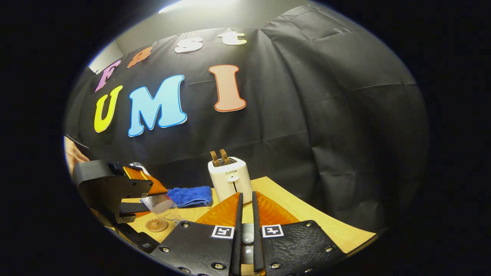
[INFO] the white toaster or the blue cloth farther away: The blue cloth
